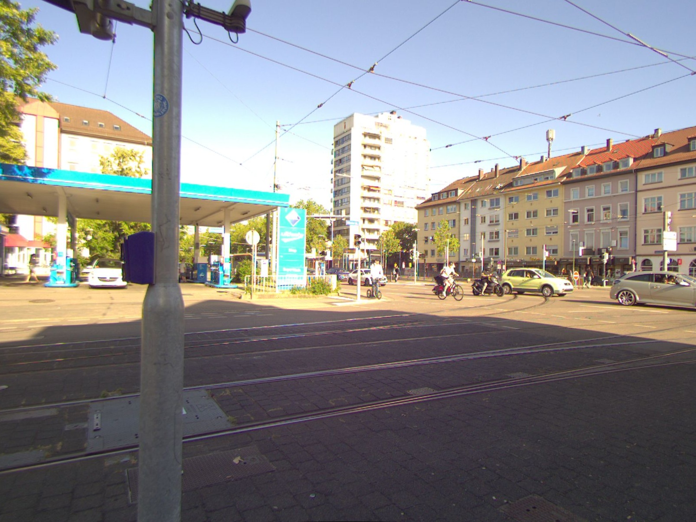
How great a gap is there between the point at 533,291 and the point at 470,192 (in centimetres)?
5789

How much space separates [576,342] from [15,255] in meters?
53.7

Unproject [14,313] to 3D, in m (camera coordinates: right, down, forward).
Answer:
(-9.41, 1.42, 12.12)

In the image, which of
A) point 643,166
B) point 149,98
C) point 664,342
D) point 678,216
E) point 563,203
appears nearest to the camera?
point 149,98

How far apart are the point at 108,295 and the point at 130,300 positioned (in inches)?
80.6

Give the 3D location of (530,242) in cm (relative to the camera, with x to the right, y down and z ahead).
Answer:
(2900, -274, 6798)

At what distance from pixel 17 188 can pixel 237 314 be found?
1696 cm

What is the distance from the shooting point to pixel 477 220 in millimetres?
77315

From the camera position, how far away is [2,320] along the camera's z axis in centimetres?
1108

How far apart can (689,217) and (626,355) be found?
2190 inches

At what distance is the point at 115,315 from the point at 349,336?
7486 millimetres

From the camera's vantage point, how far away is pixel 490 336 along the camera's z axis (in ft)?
27.2

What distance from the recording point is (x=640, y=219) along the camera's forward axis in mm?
53980

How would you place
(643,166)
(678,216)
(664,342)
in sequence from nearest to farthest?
1. (664,342)
2. (678,216)
3. (643,166)

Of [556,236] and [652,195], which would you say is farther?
[556,236]

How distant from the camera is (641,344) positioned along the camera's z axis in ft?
25.5

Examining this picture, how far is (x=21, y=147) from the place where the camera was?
4488cm

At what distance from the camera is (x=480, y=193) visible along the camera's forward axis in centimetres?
7643

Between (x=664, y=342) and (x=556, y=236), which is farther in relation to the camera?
(x=556, y=236)

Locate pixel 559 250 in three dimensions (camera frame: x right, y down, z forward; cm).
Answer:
(3141, -145, 6366)

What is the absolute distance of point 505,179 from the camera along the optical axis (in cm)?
7429

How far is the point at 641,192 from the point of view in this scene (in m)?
54.0

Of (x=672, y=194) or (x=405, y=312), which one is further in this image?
(x=672, y=194)
